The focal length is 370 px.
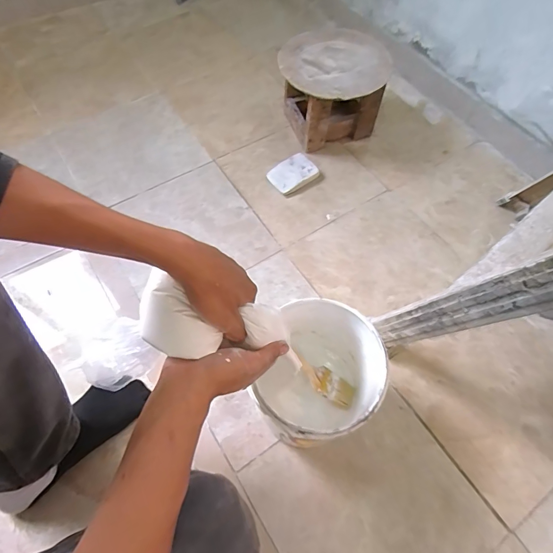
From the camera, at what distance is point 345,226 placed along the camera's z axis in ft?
2.618

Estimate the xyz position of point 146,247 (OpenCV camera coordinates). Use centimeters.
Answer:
(-10.4, -2.4, 29.7)

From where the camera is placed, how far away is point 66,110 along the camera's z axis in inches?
36.00

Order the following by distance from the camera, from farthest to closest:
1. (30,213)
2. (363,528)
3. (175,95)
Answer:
(175,95)
(363,528)
(30,213)

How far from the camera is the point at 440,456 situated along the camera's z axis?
1.945 feet

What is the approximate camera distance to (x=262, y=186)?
2.759 ft

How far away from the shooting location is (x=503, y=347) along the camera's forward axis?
69.1 cm

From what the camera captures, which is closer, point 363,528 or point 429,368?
point 363,528

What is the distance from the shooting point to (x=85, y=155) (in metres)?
0.855

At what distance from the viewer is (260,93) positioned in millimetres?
944

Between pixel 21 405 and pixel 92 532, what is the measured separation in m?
0.203

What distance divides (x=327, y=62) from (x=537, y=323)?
67.6 centimetres

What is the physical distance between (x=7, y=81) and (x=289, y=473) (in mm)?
1141

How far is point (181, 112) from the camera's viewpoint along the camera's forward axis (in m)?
0.933

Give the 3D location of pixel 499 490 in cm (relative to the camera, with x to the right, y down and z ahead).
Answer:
(34.4, 32.9, 57.1)

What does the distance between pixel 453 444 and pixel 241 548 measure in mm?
419

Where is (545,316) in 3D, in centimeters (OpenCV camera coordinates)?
(52.6, 7.8, 72.6)

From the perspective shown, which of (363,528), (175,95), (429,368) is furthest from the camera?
(175,95)

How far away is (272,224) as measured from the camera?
794 mm

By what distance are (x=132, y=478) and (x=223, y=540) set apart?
103 mm

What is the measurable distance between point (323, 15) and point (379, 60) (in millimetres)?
450

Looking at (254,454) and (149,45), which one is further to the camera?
(149,45)

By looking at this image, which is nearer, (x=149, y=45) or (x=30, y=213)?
(x=30, y=213)
